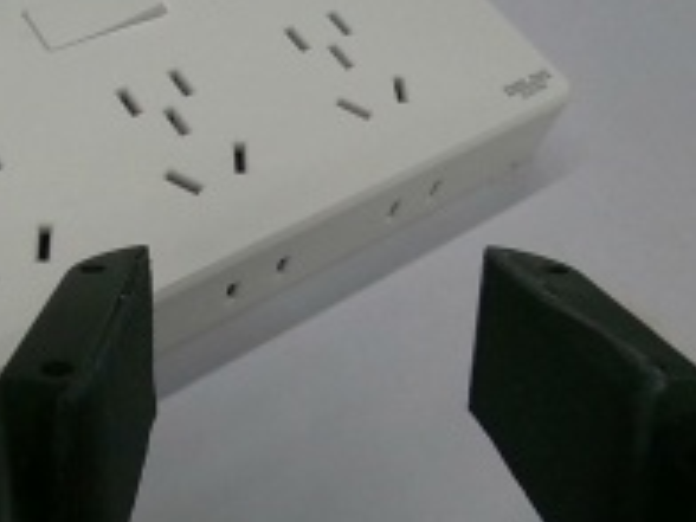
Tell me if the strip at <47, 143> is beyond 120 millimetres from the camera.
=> yes
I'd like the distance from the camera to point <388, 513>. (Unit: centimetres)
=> 15 centimetres from the camera.
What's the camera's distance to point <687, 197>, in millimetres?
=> About 220 millimetres from the camera.
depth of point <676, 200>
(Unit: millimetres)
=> Looks like 218 millimetres.
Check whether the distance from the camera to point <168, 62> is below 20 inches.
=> yes
